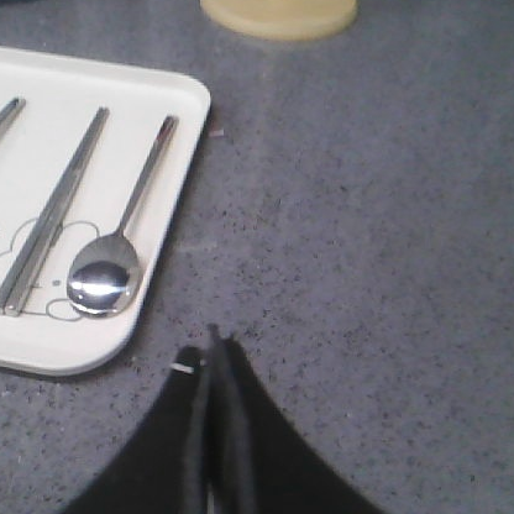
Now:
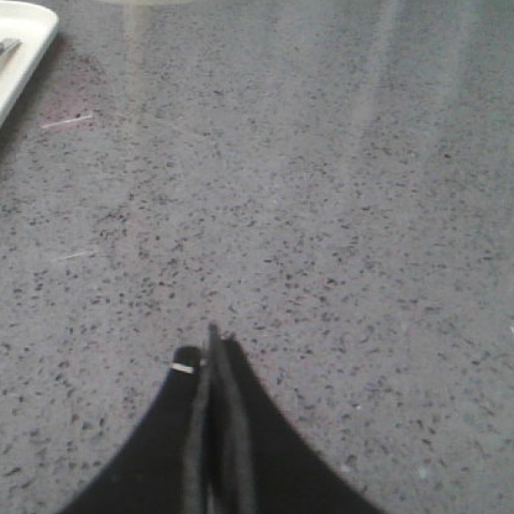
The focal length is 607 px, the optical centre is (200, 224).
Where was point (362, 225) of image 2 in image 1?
[453, 364]
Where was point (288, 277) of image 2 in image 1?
[383, 415]
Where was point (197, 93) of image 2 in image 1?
[325, 189]
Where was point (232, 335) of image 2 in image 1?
[334, 468]
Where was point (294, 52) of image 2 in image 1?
[420, 134]
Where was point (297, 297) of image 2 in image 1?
[388, 436]
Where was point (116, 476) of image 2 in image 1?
on the gripper
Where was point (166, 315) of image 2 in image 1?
hidden
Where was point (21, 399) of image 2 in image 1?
hidden
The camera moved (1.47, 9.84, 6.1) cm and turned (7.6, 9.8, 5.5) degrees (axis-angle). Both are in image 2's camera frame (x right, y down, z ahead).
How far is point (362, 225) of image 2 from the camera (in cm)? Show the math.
Match in image 1: (453, 364)
Lens distortion: small
With the camera's turn undone = (453, 364) rotated by (-7.6, -9.8, -5.5) degrees = (361, 421)
Shift in y = 421 - 225 = 196 px
Pixels from centre = 421 - 224 = 197 px
Depth = (focal length * move down - pixels from centre * move ahead) / shift = (607 * 9.84 - 197 * 6.1) / 196 = (5972.88 - 1201.7) / 196 = 4771.18 / 196 = 24.3 cm
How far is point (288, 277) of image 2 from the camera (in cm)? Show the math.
Match in image 1: (383, 415)
Lens distortion: small
With the camera's turn undone = (383, 415) rotated by (-7.6, -9.8, -5.5) degrees = (302, 484)
Shift in y = 484 - 277 = 207 px
Pixels from centre = 484 - 224 = 260 px
Depth = (focal length * move down - pixels from centre * move ahead) / shift = (607 * 9.84 - 260 * 6.1) / 207 = (5972.88 - 1586) / 207 = 4386.88 / 207 = 21.2 cm
